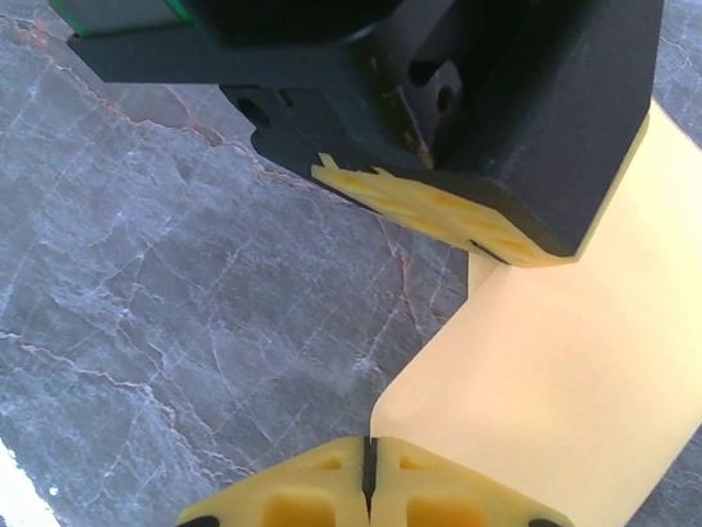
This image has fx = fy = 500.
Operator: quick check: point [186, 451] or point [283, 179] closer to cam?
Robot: point [186, 451]
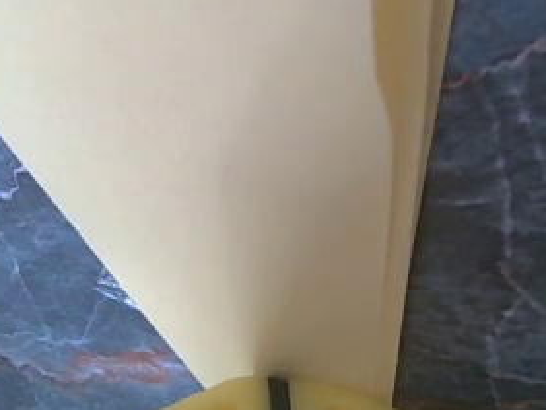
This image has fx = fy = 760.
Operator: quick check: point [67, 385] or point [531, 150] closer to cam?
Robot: point [531, 150]
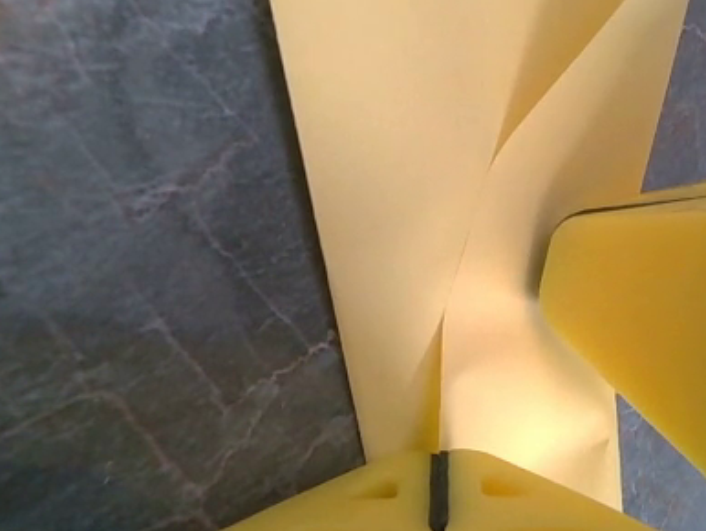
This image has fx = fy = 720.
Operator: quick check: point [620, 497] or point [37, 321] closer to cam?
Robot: point [37, 321]
